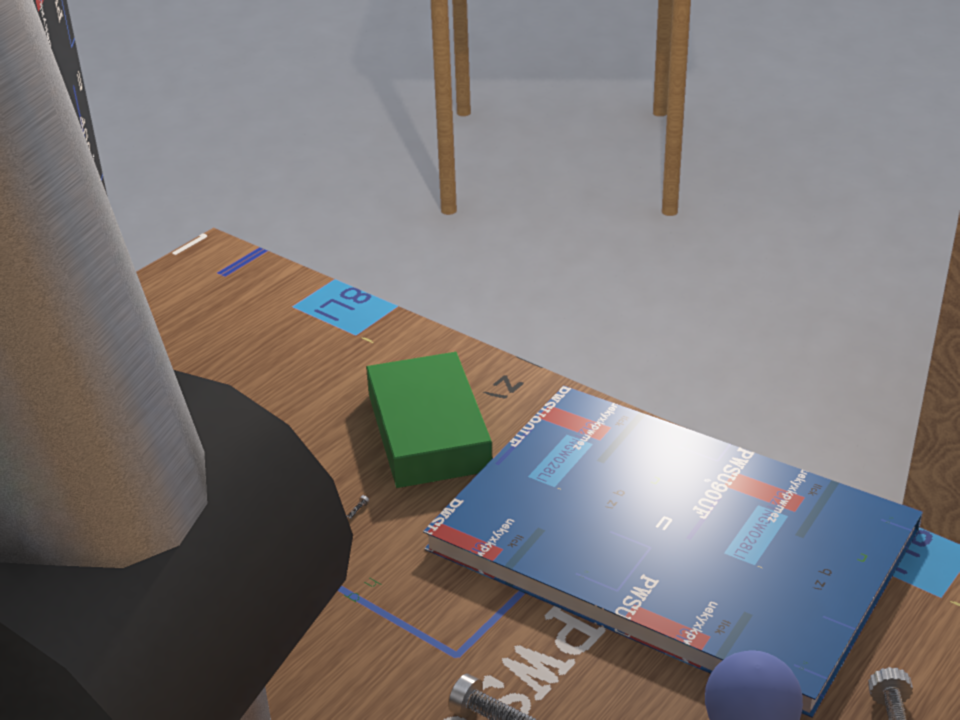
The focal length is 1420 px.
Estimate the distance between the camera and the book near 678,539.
727 mm
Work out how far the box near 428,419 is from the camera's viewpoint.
799 mm
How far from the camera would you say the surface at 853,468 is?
1870 mm
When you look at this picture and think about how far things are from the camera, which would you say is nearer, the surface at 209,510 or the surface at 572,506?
The surface at 209,510
